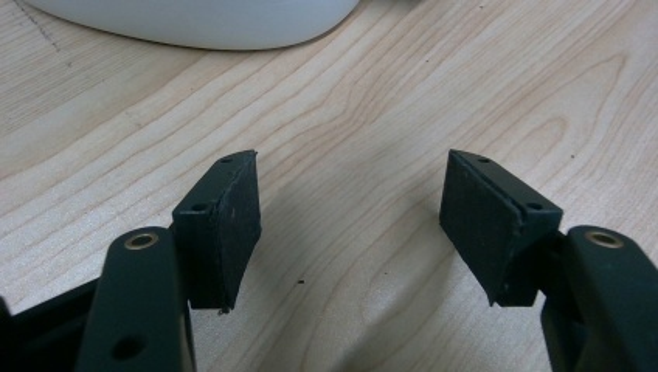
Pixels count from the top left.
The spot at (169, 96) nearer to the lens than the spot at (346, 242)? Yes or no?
no
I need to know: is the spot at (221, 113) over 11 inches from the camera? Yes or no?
no
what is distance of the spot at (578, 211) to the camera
roughly 4.3 inches
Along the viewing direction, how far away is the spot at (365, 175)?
roughly 4.5 inches
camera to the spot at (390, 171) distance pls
roughly 4.5 inches
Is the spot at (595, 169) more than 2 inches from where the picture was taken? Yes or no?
yes
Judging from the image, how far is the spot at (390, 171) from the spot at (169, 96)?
roughly 3.5 inches
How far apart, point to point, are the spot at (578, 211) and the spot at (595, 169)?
roughly 0.8 inches
